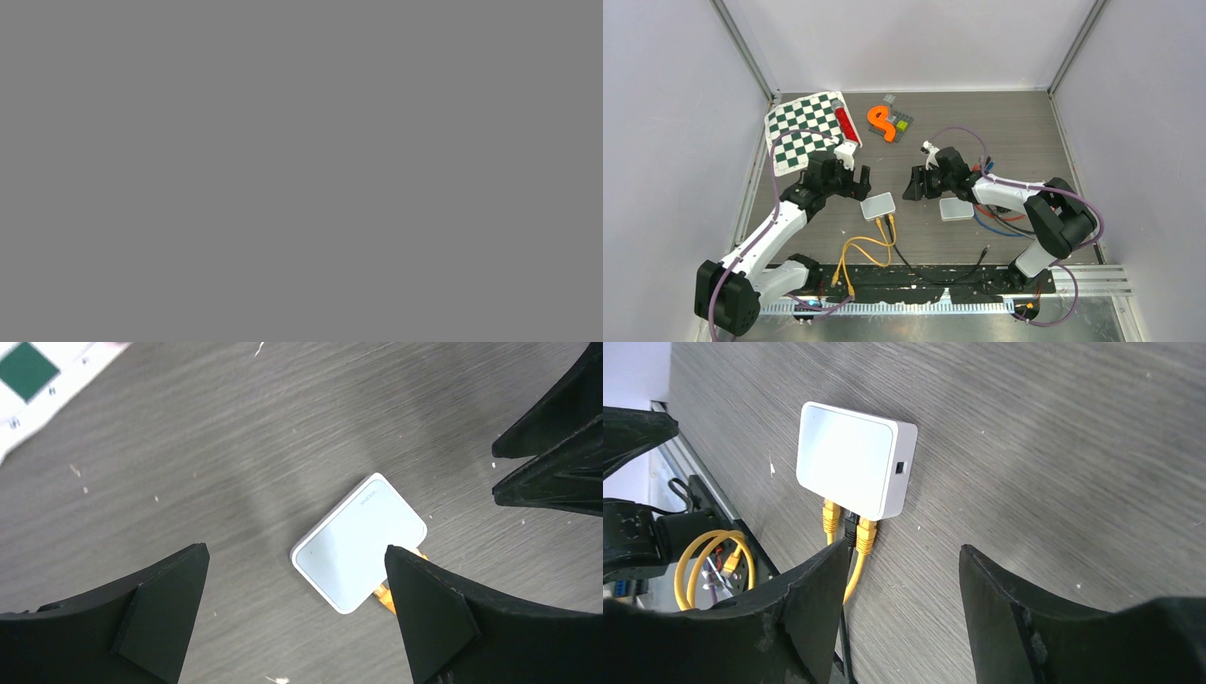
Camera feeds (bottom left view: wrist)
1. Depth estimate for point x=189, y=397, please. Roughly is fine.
The depth is 26 centimetres.
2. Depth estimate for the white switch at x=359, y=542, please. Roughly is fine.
The depth is 25 centimetres.
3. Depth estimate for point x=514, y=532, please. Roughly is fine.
The depth is 29 centimetres.
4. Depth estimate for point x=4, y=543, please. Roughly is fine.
The depth is 24 centimetres.
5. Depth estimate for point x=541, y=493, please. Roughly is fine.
The depth is 18 centimetres.
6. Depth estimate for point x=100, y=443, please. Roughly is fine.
The depth is 25 centimetres.
